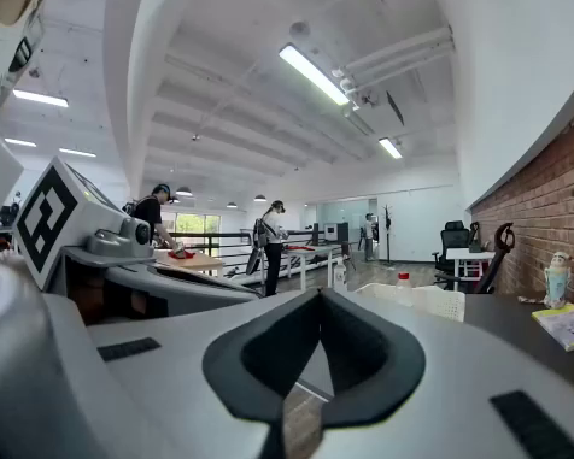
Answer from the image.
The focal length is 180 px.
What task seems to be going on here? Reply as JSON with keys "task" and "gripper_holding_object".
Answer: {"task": "unclear; the gripper is over a desk area with a bottle and a white basket nearby, while people work at tables in the background", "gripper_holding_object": false}
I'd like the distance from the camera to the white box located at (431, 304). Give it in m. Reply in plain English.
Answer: Roughly 0.51 m.
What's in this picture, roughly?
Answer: A wide-angle view past dark gripper jaws into a bright white-ceilinged workspace with people standing at tables, an office chair and a brick wall on the right.
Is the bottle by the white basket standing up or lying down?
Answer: The bottle is standing upright.
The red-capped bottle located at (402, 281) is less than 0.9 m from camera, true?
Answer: yep
